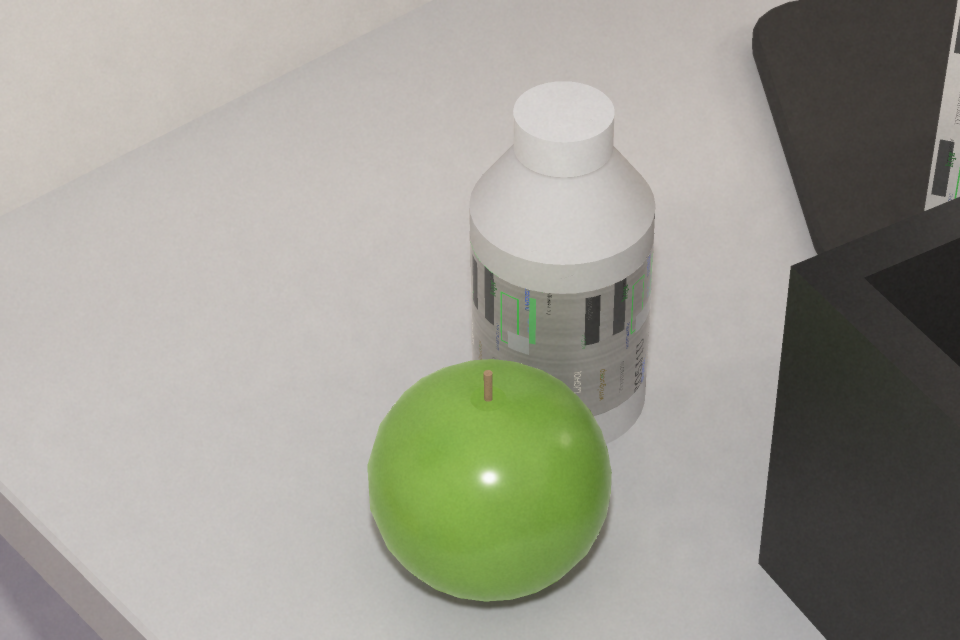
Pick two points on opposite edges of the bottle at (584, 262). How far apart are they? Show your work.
Actual size ≈ 5.6 cm
Endpoints: (470, 257), (652, 265)
Size in pixels = √((652 − 470)² + (265 − 257)²) = 182 px
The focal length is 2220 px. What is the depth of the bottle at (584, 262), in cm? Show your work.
Distance from the camera = focal length × actual size ÷ size in pixels = 2220 × 5.6 ÷ 182 = 68.3 cm
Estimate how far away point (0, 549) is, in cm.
89.7
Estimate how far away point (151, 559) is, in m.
0.68
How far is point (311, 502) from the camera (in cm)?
69.8
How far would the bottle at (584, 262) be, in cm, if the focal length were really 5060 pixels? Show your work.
Distance from the camera = focal length × actual size ÷ size in pixels = 5060 × 5.6 ÷ 182 = 155.7 cm
